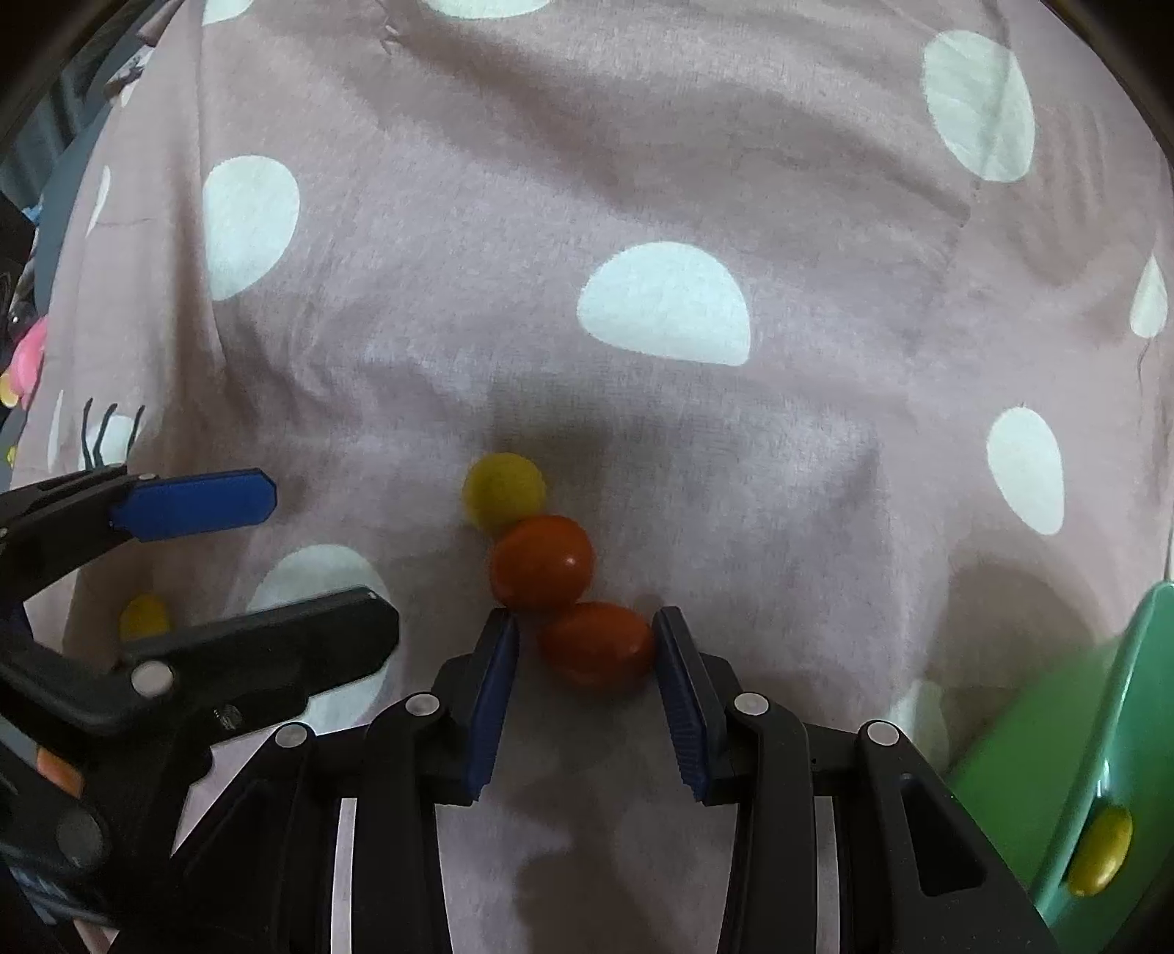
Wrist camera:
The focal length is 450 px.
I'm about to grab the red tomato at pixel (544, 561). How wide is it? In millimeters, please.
Something like 28 millimeters.
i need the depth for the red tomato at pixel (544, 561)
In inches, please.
The depth is 5 inches.
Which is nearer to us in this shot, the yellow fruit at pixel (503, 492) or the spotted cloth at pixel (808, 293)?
The yellow fruit, it seems.
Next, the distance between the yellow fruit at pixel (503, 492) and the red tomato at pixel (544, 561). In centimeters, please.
Best guess: 3 centimeters.
